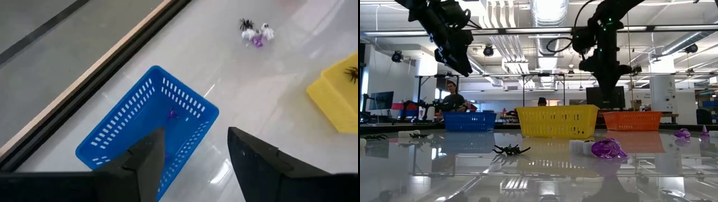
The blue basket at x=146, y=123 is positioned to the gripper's left.
